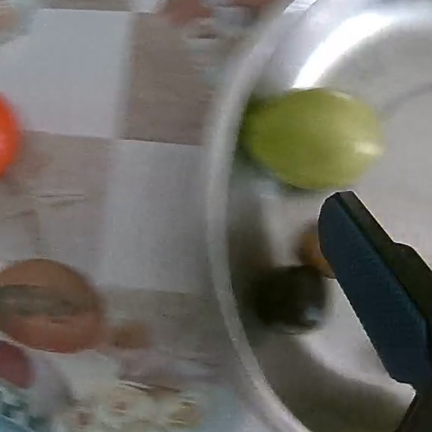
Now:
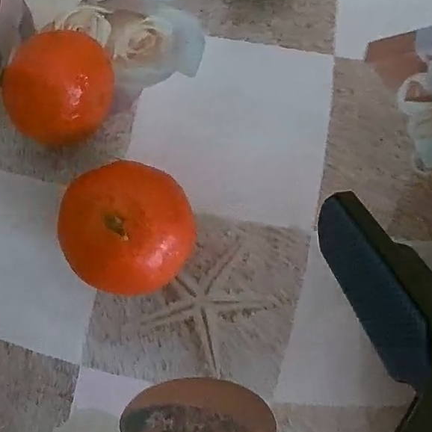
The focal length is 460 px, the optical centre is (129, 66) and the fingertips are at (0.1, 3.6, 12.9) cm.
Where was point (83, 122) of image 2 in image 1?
out of view
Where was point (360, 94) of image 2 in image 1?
[154, 38]
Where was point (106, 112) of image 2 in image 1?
out of view
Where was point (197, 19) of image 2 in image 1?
out of view
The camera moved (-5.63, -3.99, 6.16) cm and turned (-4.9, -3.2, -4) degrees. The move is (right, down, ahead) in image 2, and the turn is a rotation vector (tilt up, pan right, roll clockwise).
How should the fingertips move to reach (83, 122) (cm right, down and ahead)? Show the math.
In image 1: out of view, so can't triangulate
Depth ≈ 13.8 cm
Right of the camera = (x − centre x) × depth ÷ focal length = (83 − 129) × 13.8 ÷ 460 = -1.4 cm
Down from the camera = (y − centre y) × depth ÷ focal length = (122 − 66) × 13.8 ÷ 460 = 1.7 cm
Offset = (right, down, depth) − fingertips = (-1.4, 1.7, 13.8) − (0.1, 3.6, 12.9) = (-1.5, -1.9, 0.9) cm
If I closed now, would that point be between the fingertips? maybe
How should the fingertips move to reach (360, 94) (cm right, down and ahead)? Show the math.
In image 1: (154, 38)
Lens distortion: too large to triangulate
Depth ≈ 14.6 cm
Right of the camera ≈ 8.1 cm
Down from the camera ≈ 1.0 cm
Offset = (right, down, depth) − fingertips = (8.1, 1.0, 14.6) − (0.1, 3.6, 12.9) = (8.0, -2.6, 1.7) cm
If I closed now, would that point be between the fingertips? no
